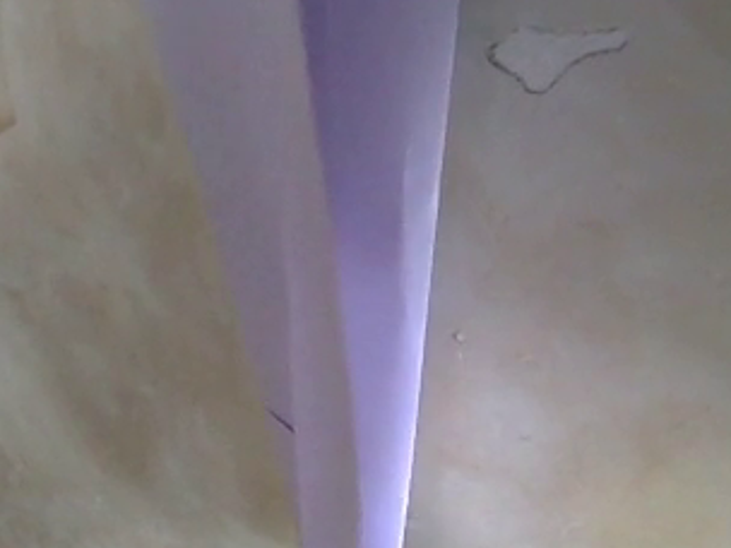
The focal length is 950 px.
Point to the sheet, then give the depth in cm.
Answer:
(359,109), 11.2 cm

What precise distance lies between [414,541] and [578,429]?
0.05m

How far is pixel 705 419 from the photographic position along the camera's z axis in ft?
0.36

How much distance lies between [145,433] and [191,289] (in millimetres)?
68

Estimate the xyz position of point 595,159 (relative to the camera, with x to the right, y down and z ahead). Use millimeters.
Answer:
(25, -12, 104)

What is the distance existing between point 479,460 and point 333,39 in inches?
2.66

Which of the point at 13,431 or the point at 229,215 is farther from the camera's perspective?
the point at 13,431

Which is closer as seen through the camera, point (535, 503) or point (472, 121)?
point (472, 121)

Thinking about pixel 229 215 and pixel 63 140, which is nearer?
pixel 229 215

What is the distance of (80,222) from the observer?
20.3cm

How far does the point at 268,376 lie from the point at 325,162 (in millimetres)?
69

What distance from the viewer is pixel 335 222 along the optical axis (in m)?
0.12

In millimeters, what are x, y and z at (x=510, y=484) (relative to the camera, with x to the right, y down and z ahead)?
(22, 31, 140)

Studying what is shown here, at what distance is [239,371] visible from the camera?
0.18 m

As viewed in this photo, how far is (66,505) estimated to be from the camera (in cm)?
32.1

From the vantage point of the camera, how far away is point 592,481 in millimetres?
127

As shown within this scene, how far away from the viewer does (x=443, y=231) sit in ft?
0.41

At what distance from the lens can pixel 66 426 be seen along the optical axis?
0.28 m
